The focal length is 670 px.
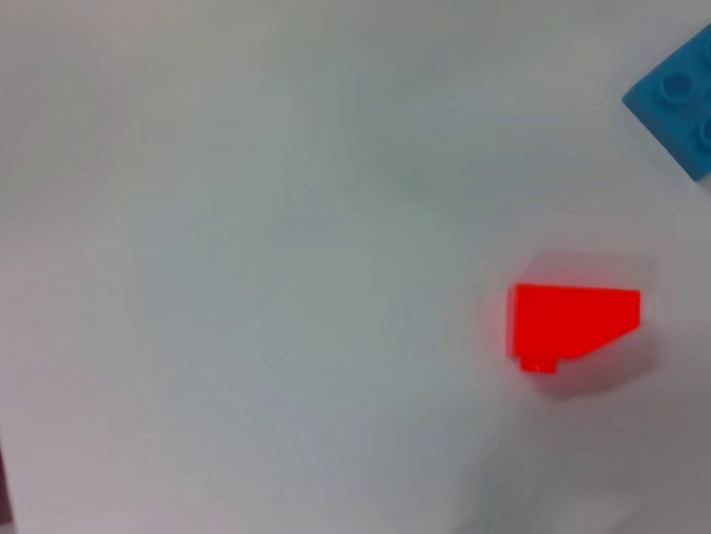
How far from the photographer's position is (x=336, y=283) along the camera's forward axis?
19.7cm

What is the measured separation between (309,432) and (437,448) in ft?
0.119

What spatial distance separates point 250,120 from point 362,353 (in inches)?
3.07

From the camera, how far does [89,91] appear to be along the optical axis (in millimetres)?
210

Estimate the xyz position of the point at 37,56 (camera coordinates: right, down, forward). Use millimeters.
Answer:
(-102, -67, 213)

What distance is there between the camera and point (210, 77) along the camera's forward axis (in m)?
0.208

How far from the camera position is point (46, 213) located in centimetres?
20.6

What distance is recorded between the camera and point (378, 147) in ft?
0.658

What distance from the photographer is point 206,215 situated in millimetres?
202

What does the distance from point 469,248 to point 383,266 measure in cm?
2.5

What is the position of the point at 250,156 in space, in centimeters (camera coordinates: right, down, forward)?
(-3.4, -3.4, 20.3)

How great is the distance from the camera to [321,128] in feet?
0.665

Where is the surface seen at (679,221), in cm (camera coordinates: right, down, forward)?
(8.9, -1.3, 19.1)

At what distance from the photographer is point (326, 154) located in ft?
0.661

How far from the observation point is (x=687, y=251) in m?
0.190

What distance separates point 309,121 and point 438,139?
3.9 cm

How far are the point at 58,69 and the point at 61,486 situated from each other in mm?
126

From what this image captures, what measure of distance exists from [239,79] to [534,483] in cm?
14.6
